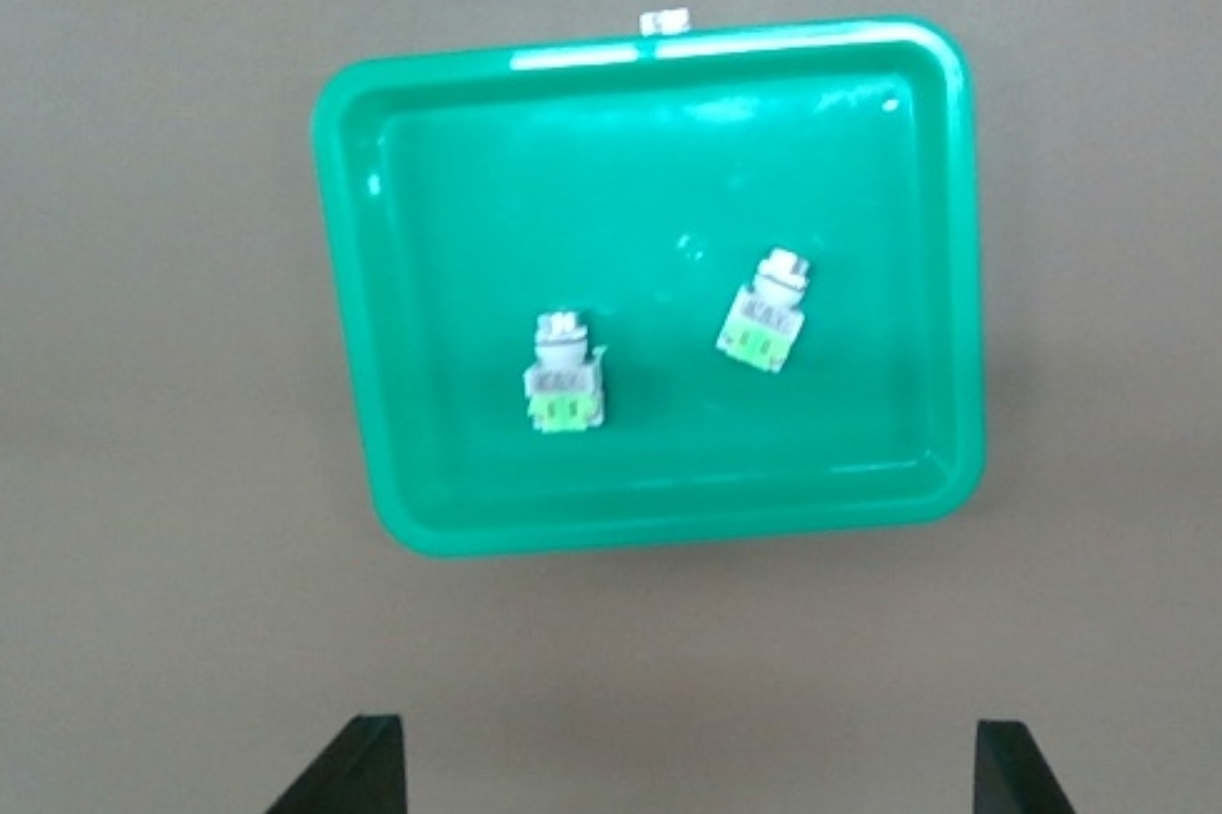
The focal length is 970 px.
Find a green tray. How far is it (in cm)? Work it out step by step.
Pixel: (606, 178)
Edges: (344, 312), (975, 264)
Apparent size = √((975 − 344)² + (312 − 264)²) = 633 px
Real size ≈ 32.8 cm
Distance from the camera = focal length × real size / apparent size = 970 × 32.8 / 633 = 50.3 cm
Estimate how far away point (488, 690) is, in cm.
58.1
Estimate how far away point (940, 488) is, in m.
0.522
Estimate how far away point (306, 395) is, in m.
0.543
